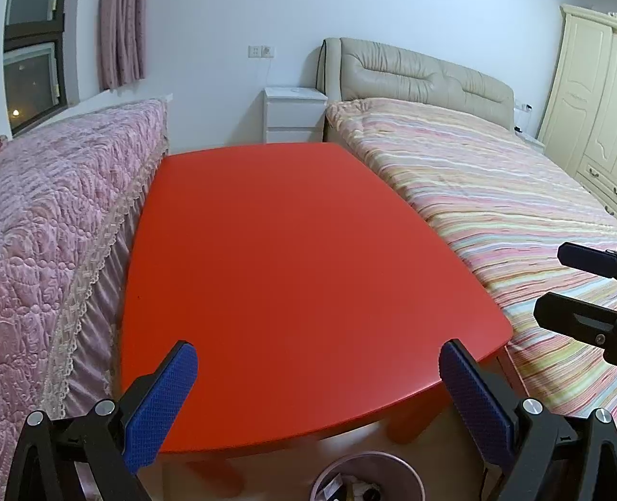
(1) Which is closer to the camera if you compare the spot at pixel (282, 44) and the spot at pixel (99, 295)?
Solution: spot at pixel (99, 295)
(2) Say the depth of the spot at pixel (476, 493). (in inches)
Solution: 18.8
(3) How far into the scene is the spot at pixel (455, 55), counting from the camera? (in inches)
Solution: 67.3
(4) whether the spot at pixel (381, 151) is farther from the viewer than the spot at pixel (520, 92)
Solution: no
